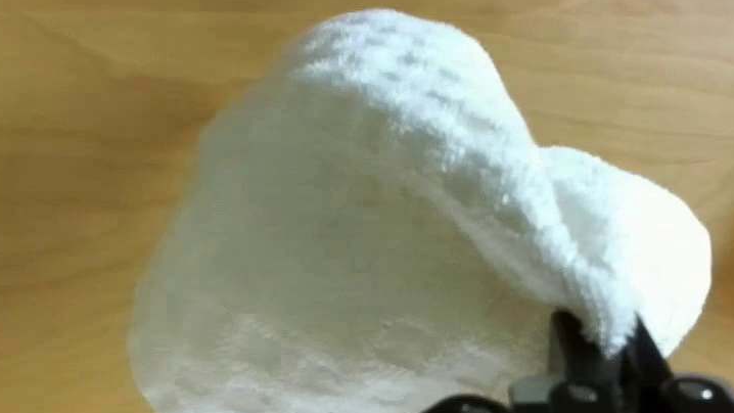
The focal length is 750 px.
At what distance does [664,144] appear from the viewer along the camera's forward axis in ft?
1.488

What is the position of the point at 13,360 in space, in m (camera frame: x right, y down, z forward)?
(-0.160, 0.072, 0.364)

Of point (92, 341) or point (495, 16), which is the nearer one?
point (92, 341)

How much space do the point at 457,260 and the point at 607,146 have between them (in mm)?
299

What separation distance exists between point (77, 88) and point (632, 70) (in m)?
0.295

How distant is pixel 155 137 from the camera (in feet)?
1.198

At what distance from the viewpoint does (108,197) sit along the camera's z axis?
0.364 m

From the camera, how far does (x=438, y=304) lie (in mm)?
178

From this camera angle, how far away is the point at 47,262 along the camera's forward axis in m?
0.361

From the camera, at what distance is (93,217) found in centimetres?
36.3

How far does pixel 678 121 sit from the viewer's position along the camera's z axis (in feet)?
1.486

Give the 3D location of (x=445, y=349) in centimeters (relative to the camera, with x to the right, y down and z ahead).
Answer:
(1.9, 3.5, 17.9)

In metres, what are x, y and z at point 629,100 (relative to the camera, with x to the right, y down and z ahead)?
(0.157, -0.064, 0.440)

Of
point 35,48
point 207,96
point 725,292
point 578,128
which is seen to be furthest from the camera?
point 725,292

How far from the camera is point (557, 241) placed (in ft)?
0.508

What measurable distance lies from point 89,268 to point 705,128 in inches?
14.33

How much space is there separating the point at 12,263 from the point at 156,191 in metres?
0.068

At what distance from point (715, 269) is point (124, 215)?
0.370 m

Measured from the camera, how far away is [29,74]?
34.6 cm

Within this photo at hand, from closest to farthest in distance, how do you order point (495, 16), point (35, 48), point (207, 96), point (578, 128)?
point (35, 48) < point (207, 96) < point (495, 16) < point (578, 128)

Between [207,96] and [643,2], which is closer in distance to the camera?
[207,96]

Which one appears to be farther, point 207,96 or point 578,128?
point 578,128

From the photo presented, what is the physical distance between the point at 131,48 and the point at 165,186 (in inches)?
2.47
